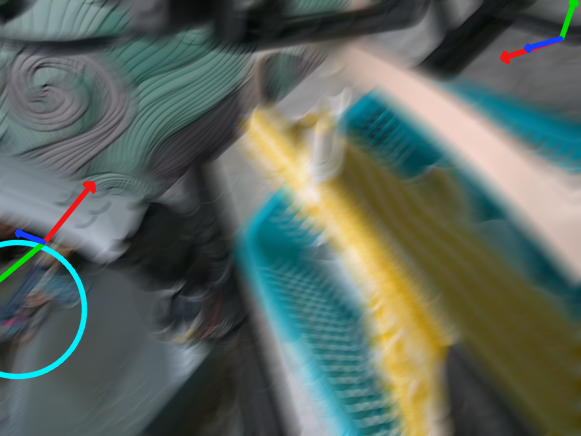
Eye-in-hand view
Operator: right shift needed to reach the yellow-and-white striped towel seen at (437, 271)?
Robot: Yes.
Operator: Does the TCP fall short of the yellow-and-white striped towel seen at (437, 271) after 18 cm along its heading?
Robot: No.
